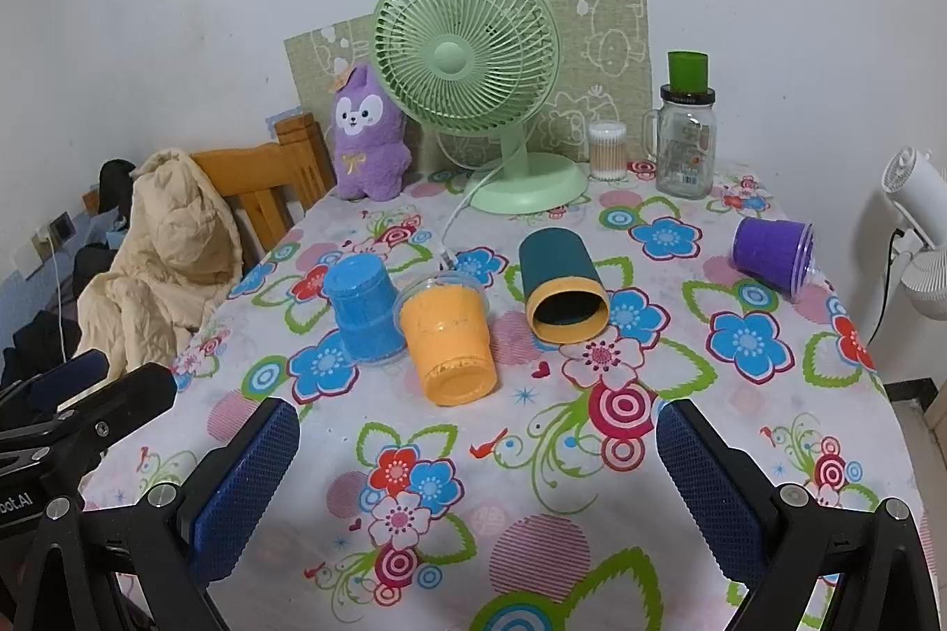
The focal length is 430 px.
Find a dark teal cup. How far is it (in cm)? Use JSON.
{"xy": [560, 286], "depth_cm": 32.2}
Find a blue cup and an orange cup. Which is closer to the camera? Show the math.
Blue cup: at (362, 309), depth ≈ 33.7 cm
Orange cup: at (452, 345), depth ≈ 29.3 cm
Comparison: 29.3 < 33.7
Answer: orange cup
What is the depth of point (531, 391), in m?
0.32
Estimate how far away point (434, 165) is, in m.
0.72
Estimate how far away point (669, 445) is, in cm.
10.3
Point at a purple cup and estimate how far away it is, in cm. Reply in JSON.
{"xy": [773, 254], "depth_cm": 32.4}
